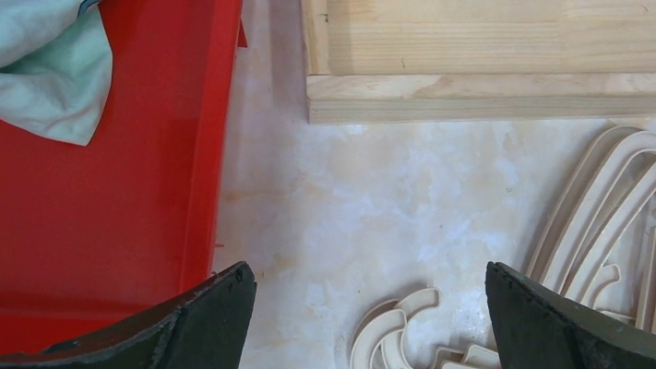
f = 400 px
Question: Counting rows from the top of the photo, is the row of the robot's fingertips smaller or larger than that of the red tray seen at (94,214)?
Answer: The row number is larger for the robot's fingertips.

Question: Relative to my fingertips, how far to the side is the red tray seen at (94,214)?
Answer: 190mm to the left to line up with the red tray seen at (94,214).

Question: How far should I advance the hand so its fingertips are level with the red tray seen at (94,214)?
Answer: Estimated 98mm.

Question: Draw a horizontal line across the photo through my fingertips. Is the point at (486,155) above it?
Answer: Yes.

